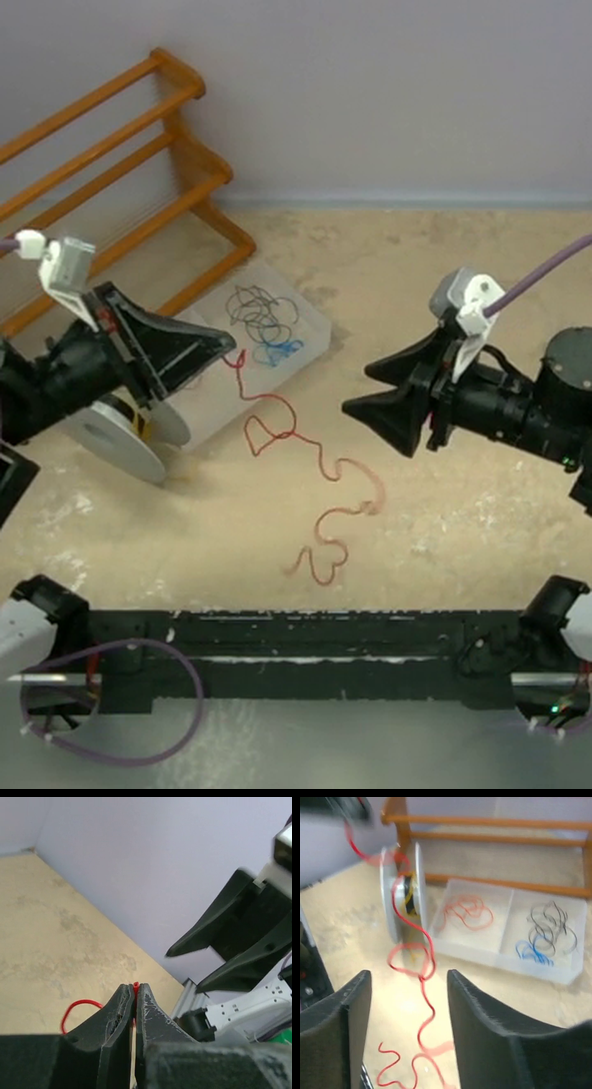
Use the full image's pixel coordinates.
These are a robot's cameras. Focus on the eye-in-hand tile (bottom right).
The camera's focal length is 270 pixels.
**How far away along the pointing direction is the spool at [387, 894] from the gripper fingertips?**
Around 11.8 inches to go.

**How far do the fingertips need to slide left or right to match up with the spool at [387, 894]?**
1.7 inches left to line up with the spool at [387, 894].

